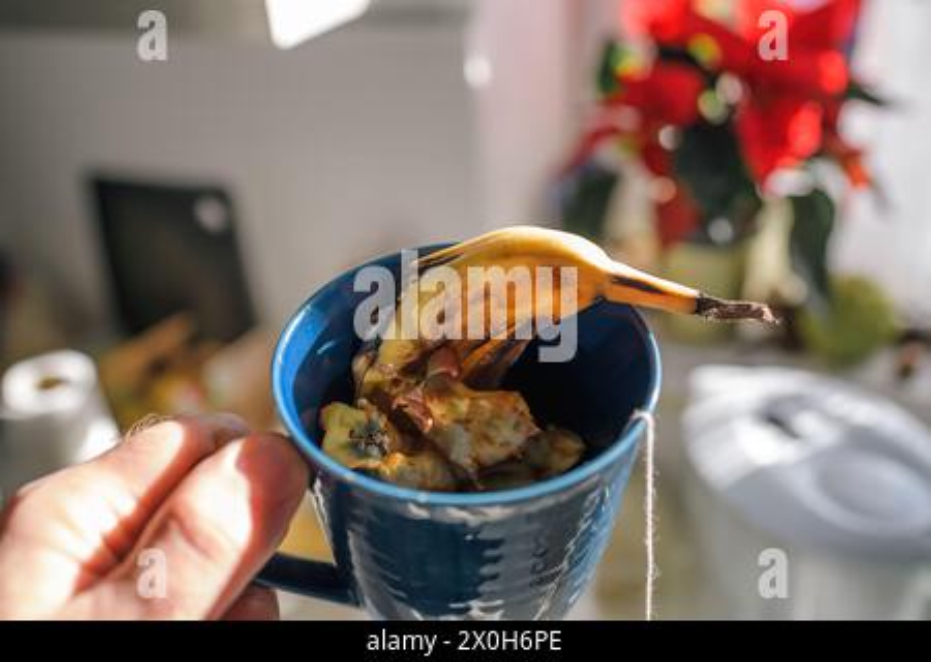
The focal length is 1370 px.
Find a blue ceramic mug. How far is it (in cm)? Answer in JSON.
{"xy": [466, 526], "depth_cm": 32.7}
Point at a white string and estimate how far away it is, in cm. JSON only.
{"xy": [648, 512], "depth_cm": 35.6}
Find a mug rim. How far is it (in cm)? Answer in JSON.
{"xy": [454, 497], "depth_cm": 32.3}
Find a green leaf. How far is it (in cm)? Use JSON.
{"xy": [812, 243], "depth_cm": 71.1}
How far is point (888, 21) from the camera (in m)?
0.775
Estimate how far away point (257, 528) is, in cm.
35.5
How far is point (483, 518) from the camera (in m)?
0.325
